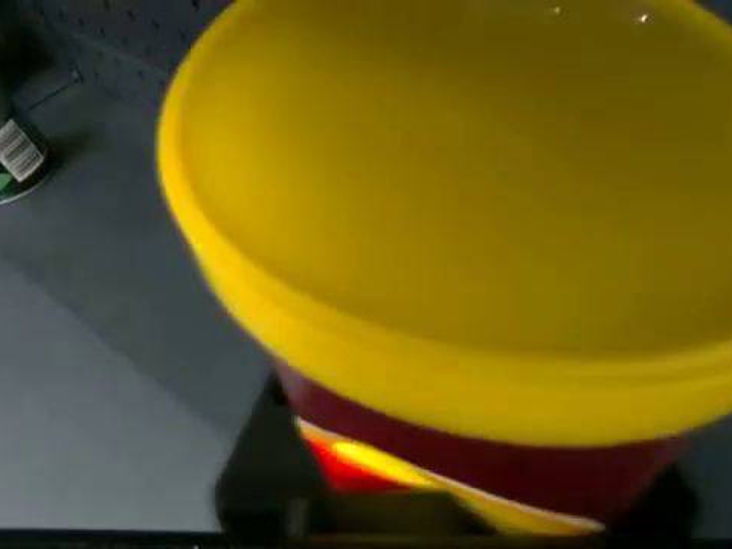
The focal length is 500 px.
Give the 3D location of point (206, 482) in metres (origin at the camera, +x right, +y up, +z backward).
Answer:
(-0.072, -0.095, -0.232)

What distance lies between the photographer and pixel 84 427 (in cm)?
25.0

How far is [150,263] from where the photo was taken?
30.8 cm

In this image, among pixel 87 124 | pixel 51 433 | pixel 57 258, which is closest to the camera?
pixel 51 433

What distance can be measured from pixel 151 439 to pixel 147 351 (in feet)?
0.16

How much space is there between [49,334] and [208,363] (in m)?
0.10

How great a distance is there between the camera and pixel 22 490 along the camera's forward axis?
234 mm

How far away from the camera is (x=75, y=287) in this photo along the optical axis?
30.1 centimetres

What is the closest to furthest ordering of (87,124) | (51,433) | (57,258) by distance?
(51,433) → (57,258) → (87,124)

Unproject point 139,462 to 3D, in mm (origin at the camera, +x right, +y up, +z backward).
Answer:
(-106, -88, -239)

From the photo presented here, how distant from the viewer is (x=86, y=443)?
0.25m

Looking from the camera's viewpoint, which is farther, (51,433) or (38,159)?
(38,159)

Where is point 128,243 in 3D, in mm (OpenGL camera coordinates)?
(-147, 20, -318)

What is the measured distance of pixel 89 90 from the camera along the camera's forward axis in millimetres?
414

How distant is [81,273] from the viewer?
1.008 feet

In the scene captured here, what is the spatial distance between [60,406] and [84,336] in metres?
0.04

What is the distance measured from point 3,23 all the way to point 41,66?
3.7 centimetres

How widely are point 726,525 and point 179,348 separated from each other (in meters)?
0.27

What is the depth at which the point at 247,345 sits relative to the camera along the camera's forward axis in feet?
0.89

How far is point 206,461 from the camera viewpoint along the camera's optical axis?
9.34 inches

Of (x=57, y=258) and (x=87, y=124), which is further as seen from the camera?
(x=87, y=124)

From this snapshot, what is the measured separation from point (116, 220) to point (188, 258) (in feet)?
0.21
